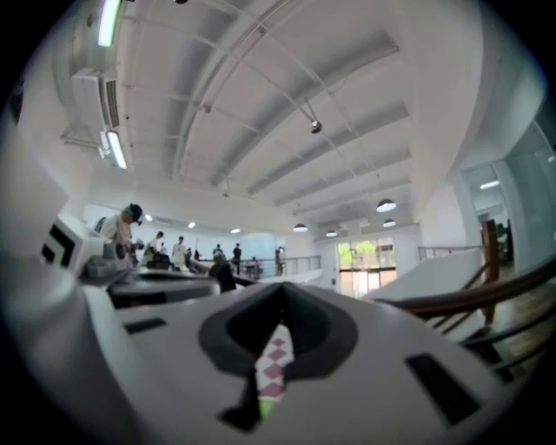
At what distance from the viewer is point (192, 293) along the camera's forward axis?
0.281ft

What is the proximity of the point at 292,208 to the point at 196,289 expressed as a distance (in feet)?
19.353

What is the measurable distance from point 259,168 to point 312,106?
231.9 cm

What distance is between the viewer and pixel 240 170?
12.128 ft

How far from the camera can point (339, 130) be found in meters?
2.453

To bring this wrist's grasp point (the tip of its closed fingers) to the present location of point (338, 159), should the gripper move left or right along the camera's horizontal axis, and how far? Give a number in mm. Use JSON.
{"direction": "right", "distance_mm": 1553}

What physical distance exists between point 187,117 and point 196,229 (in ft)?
11.964

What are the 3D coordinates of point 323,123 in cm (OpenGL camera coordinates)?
(87.9, 199.3, -230.0)

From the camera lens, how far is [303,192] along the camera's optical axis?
4.859 meters

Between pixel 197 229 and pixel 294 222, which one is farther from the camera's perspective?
pixel 294 222

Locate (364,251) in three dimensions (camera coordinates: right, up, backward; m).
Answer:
(3.790, -1.471, -5.297)

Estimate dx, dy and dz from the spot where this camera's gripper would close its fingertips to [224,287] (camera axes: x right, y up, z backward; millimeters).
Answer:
(-394, -426, -713)

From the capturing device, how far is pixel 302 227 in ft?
15.912

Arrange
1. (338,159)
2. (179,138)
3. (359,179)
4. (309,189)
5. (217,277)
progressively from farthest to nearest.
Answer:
(309,189), (359,179), (338,159), (179,138), (217,277)

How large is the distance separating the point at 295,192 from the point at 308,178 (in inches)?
39.95

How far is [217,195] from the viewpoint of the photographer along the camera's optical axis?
422.7cm

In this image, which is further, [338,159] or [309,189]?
[309,189]

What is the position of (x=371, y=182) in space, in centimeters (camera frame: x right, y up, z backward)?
(304.9, 123.7, -383.8)

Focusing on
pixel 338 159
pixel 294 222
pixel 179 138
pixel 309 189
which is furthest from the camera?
pixel 294 222

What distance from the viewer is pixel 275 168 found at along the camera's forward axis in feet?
12.382

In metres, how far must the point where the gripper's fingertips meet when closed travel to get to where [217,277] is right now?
0.913

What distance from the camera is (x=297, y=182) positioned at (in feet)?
14.251

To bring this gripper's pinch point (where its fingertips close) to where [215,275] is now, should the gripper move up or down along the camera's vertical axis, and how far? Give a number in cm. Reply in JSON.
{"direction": "down", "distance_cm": 35.3}

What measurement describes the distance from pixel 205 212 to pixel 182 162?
174.8 cm

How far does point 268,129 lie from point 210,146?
1461mm

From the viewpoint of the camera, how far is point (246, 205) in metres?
4.794

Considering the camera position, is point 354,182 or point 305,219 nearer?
point 354,182
